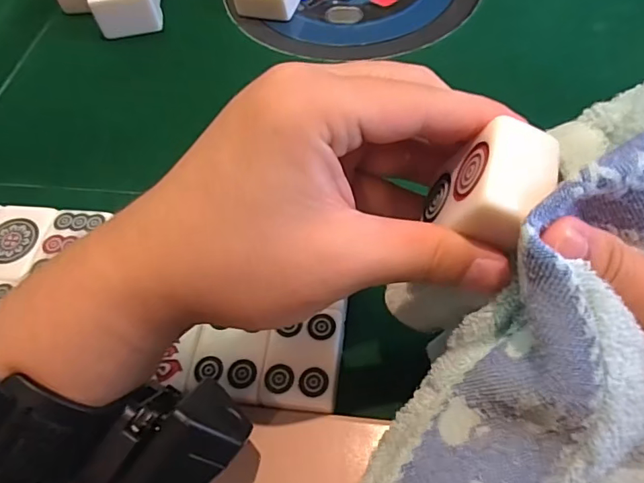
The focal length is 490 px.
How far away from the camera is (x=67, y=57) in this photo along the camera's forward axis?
16.87 inches

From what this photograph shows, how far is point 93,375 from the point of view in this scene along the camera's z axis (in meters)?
0.164

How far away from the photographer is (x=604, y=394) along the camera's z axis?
0.133m

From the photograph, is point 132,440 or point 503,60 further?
point 503,60

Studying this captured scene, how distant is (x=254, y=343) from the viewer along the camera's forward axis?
0.808 ft

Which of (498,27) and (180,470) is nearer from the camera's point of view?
(180,470)

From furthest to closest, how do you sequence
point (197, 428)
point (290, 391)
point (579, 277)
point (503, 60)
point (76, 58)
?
point (76, 58) > point (503, 60) > point (290, 391) > point (197, 428) > point (579, 277)

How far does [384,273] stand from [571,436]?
0.073 metres

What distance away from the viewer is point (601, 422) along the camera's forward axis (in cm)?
13.5

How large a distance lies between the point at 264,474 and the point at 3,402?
119 millimetres

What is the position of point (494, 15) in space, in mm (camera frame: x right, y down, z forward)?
(146, -192, 411)

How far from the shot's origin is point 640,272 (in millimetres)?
147

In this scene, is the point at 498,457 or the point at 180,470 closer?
the point at 498,457

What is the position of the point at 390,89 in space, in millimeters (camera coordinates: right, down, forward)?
(21, -47, 151)

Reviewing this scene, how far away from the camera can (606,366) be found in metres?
0.132

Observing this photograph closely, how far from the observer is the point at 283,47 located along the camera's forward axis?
16.23 inches

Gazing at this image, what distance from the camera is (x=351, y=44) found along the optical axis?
41.1 centimetres

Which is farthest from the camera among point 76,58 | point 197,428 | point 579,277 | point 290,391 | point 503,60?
point 76,58

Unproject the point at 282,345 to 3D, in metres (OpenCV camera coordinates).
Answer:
(-0.019, 0.052, 0.245)

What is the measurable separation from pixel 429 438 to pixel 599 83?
31.9 centimetres

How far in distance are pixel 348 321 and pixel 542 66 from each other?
0.257 metres

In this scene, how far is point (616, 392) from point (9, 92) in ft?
1.526

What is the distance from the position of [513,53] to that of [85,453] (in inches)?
15.20
